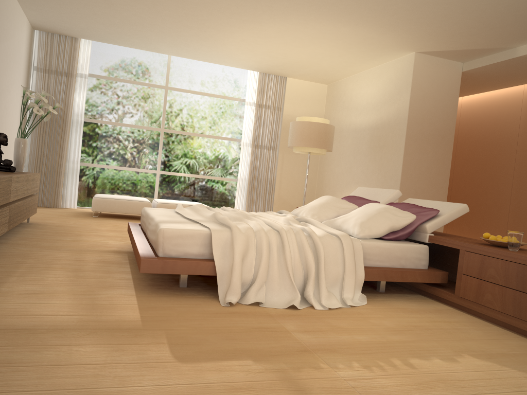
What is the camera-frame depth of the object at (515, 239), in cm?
334.0
